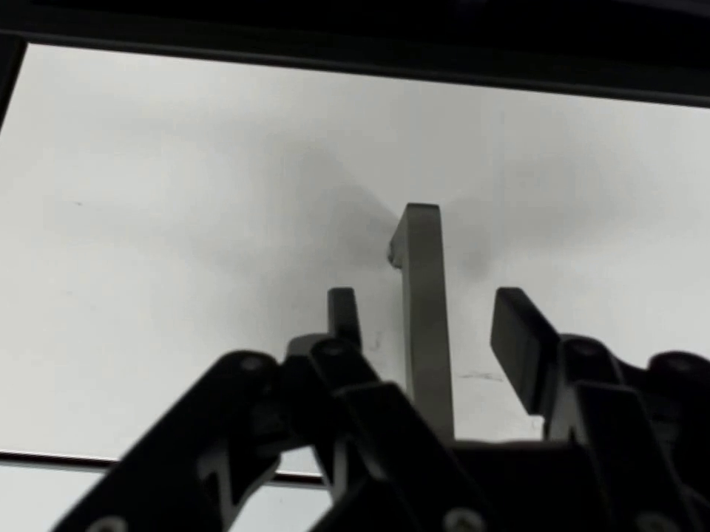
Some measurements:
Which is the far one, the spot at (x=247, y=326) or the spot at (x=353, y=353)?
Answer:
My answer is the spot at (x=247, y=326).
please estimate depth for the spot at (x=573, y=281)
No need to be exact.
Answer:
Approximately 0.21 metres.
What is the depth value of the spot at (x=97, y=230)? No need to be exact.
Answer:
0.20 metres from the camera.
